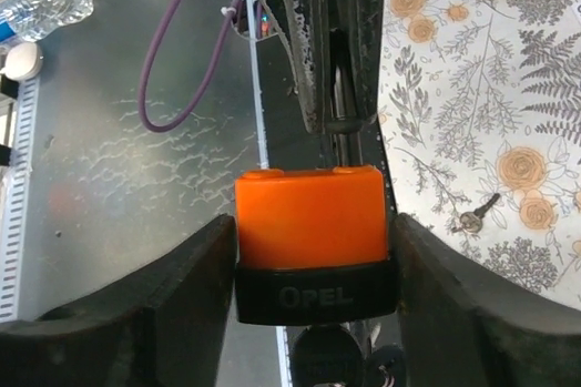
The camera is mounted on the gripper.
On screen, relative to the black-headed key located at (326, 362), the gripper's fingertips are higher.
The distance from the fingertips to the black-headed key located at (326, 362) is 1.6 in.
